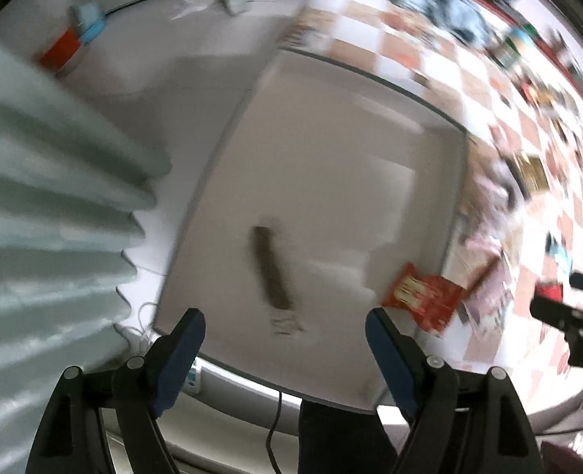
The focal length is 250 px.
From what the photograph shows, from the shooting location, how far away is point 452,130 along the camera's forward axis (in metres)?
0.206

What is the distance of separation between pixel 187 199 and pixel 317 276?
74.2 cm

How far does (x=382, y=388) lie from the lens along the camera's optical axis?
18.1cm

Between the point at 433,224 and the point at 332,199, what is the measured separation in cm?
10.5

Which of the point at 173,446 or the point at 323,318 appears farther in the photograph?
the point at 173,446

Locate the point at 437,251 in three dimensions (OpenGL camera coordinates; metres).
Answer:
(0.132, -0.012, -0.196)

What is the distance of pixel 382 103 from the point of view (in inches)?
8.94

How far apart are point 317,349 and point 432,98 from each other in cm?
31.5

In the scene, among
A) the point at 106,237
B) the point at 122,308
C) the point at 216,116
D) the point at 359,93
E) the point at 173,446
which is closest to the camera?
the point at 359,93

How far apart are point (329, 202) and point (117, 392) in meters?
0.204

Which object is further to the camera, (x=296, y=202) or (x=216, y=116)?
(x=216, y=116)

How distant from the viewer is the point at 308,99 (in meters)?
0.228

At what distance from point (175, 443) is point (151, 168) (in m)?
0.865

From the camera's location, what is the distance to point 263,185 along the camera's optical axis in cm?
21.9

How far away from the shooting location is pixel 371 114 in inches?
8.95

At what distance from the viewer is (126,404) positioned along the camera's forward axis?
1.77 inches

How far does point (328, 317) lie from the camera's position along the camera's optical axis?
0.685 ft

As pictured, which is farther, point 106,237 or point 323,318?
point 106,237

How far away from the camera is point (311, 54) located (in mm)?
197

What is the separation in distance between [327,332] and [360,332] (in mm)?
32

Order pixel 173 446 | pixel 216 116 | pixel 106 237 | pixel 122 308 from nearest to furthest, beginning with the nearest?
pixel 173 446, pixel 106 237, pixel 122 308, pixel 216 116

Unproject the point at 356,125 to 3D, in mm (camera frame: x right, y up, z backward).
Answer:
(66, 112, -226)

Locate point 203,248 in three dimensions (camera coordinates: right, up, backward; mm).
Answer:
(-80, -10, -214)
